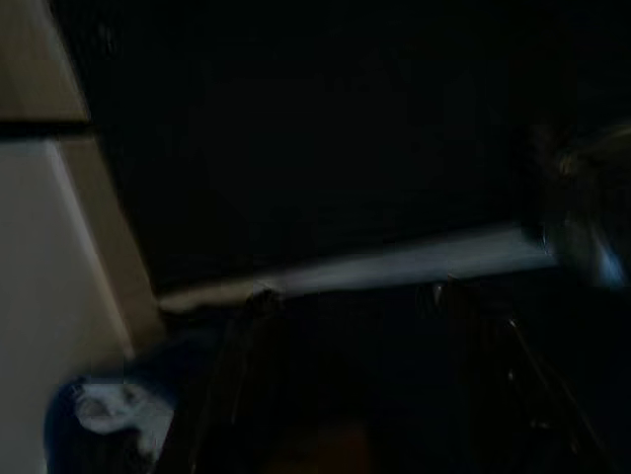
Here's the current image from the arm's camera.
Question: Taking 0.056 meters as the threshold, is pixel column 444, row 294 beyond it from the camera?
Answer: yes

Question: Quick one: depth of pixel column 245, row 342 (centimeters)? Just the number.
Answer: 8

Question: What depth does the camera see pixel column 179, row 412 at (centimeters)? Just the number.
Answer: 7

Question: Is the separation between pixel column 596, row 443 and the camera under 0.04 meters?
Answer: no

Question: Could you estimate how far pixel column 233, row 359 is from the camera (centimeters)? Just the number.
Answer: 7

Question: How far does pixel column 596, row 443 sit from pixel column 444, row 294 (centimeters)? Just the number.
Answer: 5

